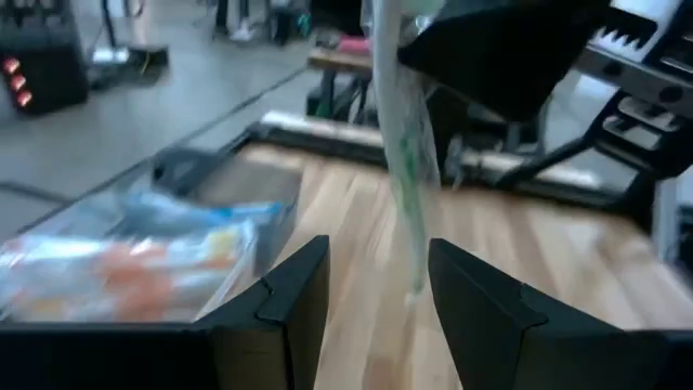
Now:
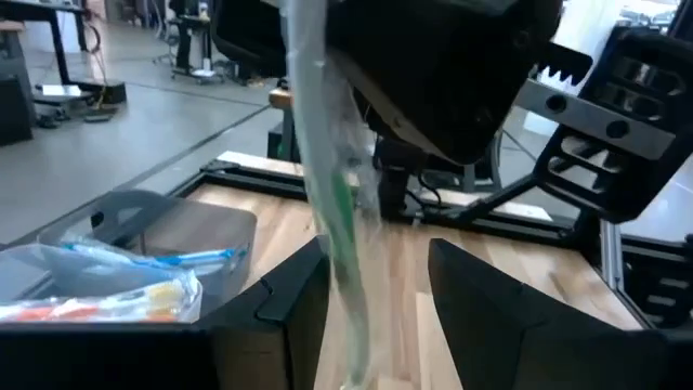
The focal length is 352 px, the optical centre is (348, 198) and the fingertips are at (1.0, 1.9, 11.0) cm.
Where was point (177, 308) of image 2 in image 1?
[233, 254]
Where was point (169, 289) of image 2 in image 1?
[226, 237]
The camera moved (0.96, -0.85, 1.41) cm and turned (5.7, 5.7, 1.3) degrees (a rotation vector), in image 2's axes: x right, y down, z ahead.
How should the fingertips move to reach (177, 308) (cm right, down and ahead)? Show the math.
In image 1: (233, 254)
Lens distortion: small, but the parallax is too slight for a reliable depth
Depth by eye: about 30.1 cm
Right of the camera: about -14.8 cm
Down from the camera: about 9.5 cm
From the fingertips = (right, down, depth) - fingertips = (-14.8, 9.5, 30.1) - (1.0, 1.9, 11.0) = (-15.8, 7.6, 19.1) cm
Between the fingers? no
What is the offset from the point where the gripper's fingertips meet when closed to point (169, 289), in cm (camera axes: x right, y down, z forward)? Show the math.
In image 1: (226, 237)
Lens distortion: small, but the parallax is too slight for a reliable depth
Depth by eye: about 30.6 cm
Right of the camera: about -15.8 cm
Down from the camera: about 8.0 cm
From the fingertips = (right, down, depth) - fingertips = (-15.8, 8.0, 30.6) - (1.0, 1.9, 11.0) = (-16.8, 6.1, 19.6) cm
Between the fingers? no
